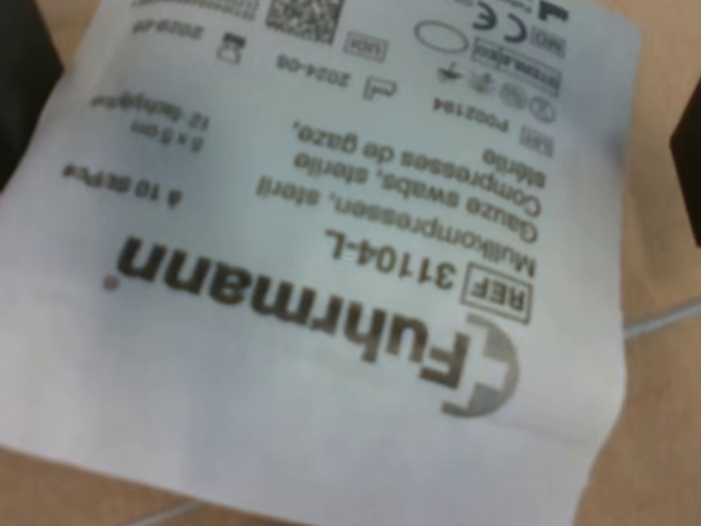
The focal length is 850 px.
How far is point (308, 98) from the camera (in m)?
0.094
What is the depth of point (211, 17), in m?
0.100
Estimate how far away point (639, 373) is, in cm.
12.1
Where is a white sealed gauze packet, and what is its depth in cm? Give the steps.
Position in the image: (324, 220)
Endpoints: (37, 127), (619, 279)
Apparent size = √((619 - 37)² + (279 - 127)²) = 602 px
Physical size ≈ 6.6 cm
Distance from the camera = focal length · physical size / apparent size = 850 · 6.6 / 602 = 9.3 cm
